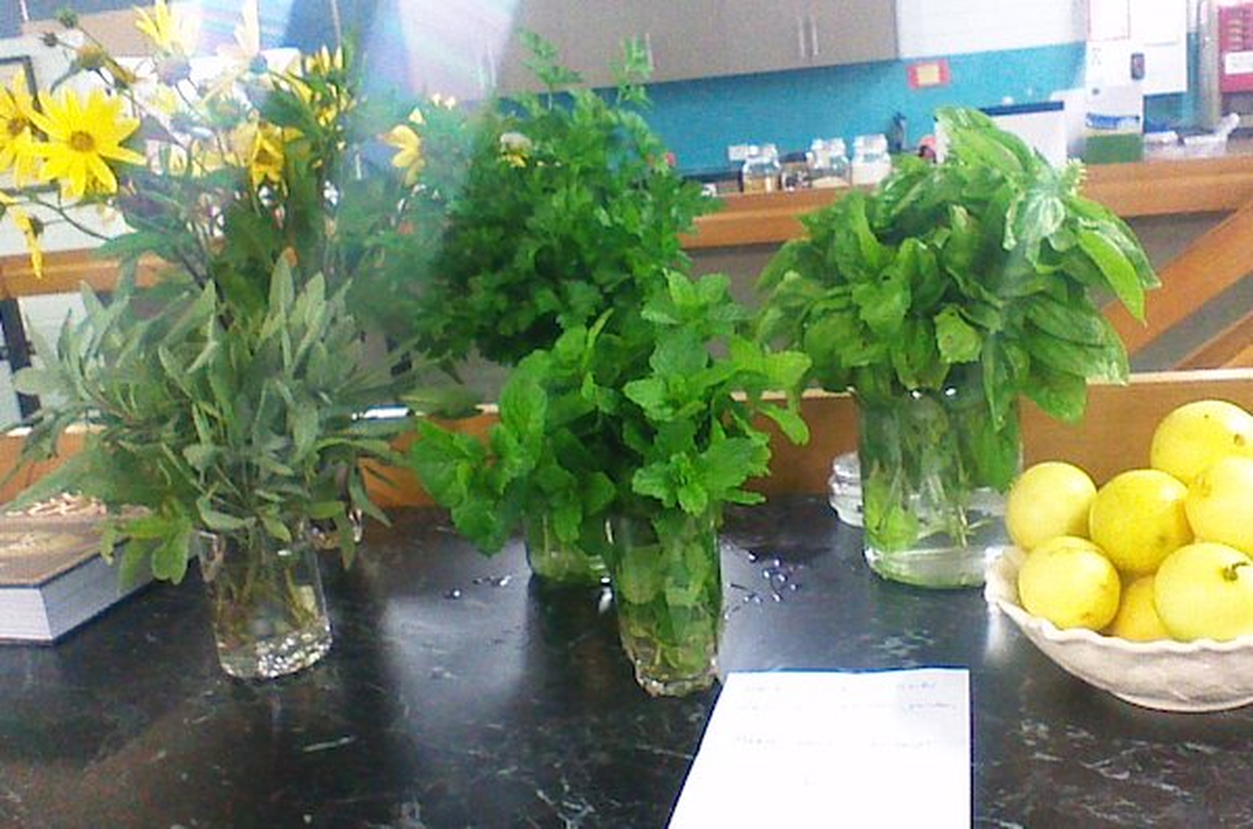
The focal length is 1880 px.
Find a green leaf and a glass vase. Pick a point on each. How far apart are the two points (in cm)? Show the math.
Green leaf: pixel (1114, 270), depth ≈ 122.0 cm
Glass vase: pixel (936, 483), depth ≈ 135.2 cm
Gap in the image plane ≈ 17.1 cm
Depth gap = 135.2 - 122.0 = 13.2 cm
Straight-line distance = sqrt(gap in the image plane^2 + depth gap^2) = sqrt(17.1^2 + 13.2^2) = 21.6 cm
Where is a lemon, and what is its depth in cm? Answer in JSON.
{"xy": [1139, 518], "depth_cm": 119.1}
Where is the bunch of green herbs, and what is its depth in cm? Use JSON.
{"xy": [959, 301], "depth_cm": 127.2}
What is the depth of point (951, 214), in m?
1.26
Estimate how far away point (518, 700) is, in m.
1.28
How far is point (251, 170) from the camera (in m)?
1.38
